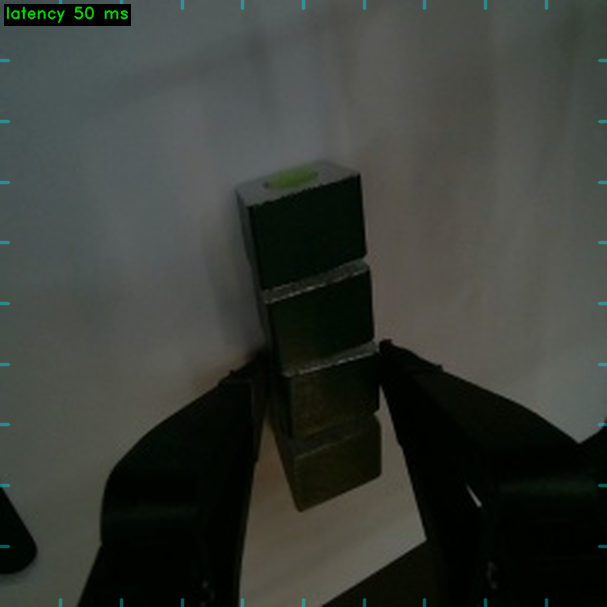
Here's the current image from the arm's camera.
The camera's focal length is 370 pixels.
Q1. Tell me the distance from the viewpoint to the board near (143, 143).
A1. 12.0cm.

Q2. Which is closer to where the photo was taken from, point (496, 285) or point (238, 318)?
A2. Point (238, 318).

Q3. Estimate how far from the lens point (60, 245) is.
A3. 12.2cm.

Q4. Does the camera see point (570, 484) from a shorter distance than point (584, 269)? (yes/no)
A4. Yes.

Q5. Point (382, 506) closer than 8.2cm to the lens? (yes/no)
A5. No.

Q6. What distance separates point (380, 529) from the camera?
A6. 19.9cm.

